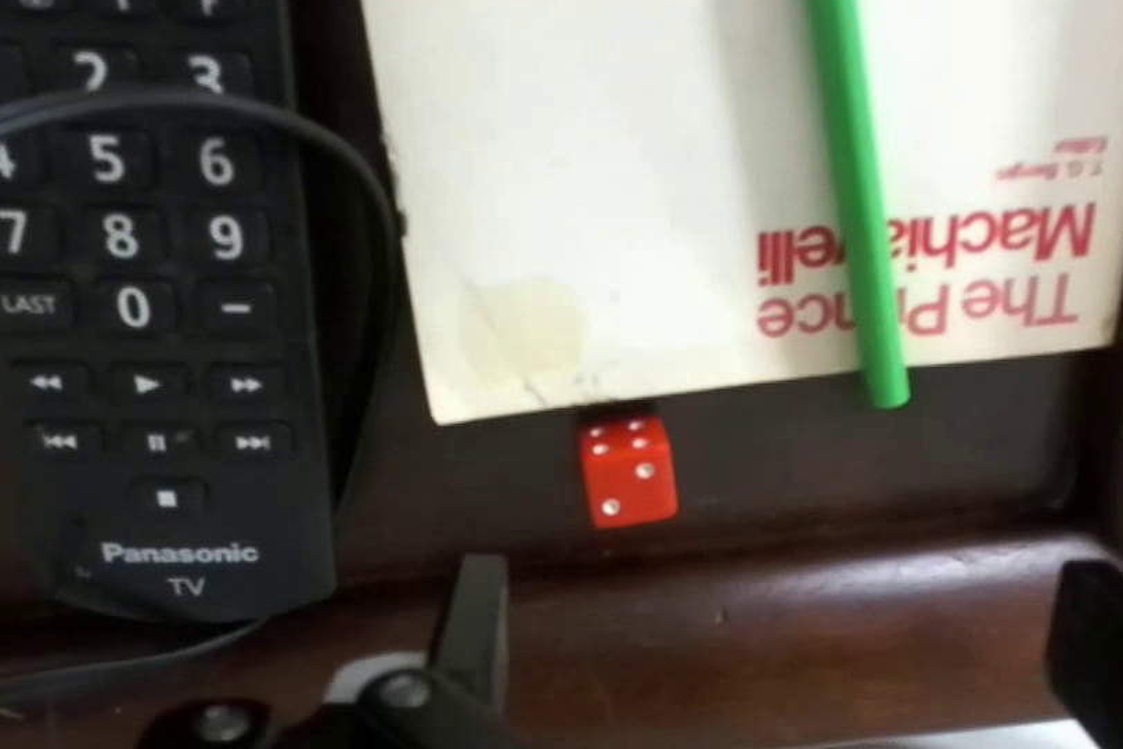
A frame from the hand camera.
Input: Let's figure out how wide the die is.
Output: 0.017 metres
Input: Given the table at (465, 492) and the green stick, return the one closer to the camera.
Options: the green stick | the table
Output: the green stick
Input: What's the camera depth reading for the Machiavelli book?
Options: 0.366 metres | 0.035 metres | 0.077 metres | 0.167 metres
Output: 0.167 metres
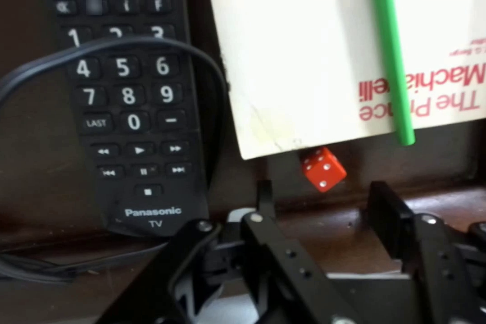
Input: Let's figure out how wide the small red die is.
Output: 0.018 metres
Input: Given the remote and the small red die, return the one closer to the camera.
Options: the small red die | the remote
Output: the remote
Input: What's the camera depth reading for the book?
Options: 0.152 metres | 0.104 metres
Output: 0.152 metres
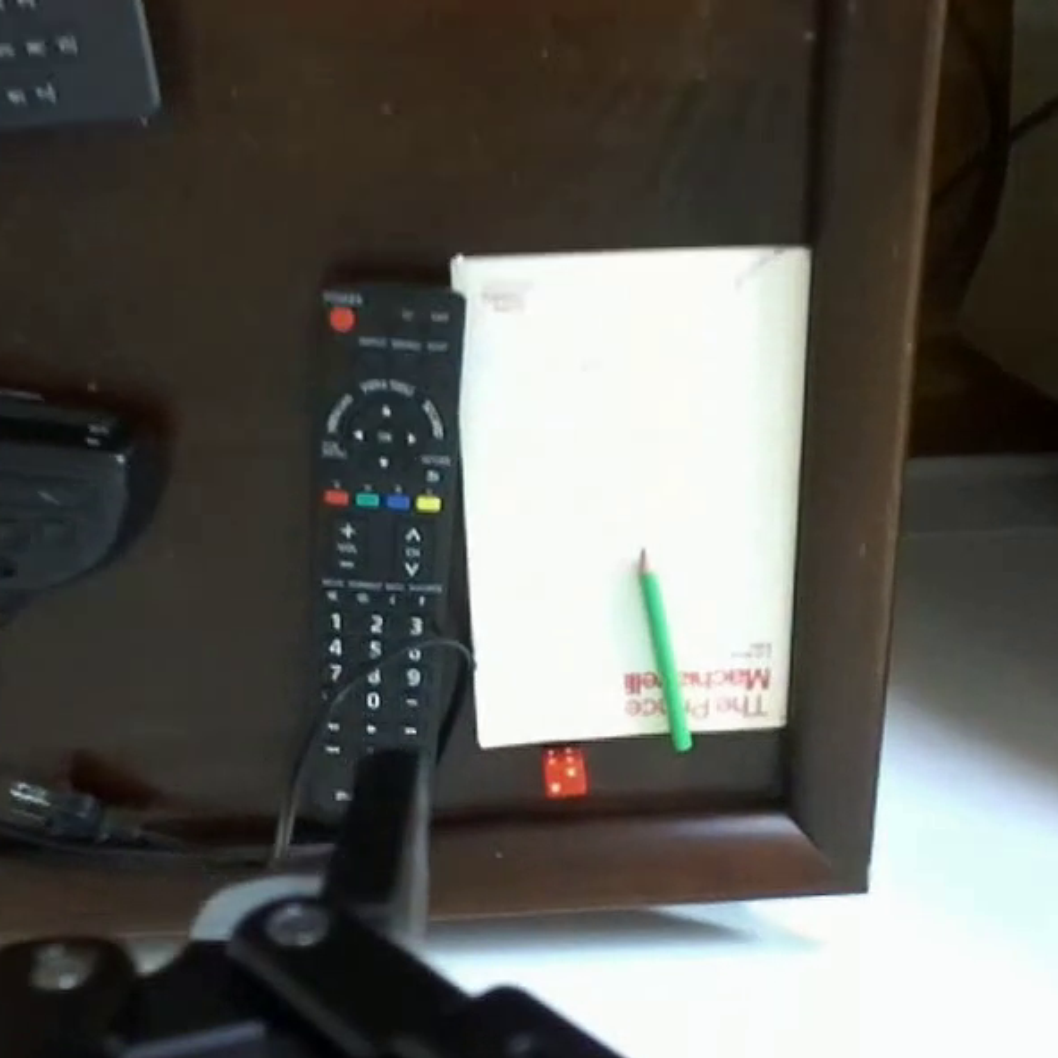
Input: Let's figure out how wide the book is.
Options: 0.125 metres | 0.057 metres
Output: 0.125 metres
Input: What's the camera depth reading for the die?
Options: 0.336 metres | 0.531 metres | 1.328 metres | 0.840 metres
Output: 0.531 metres
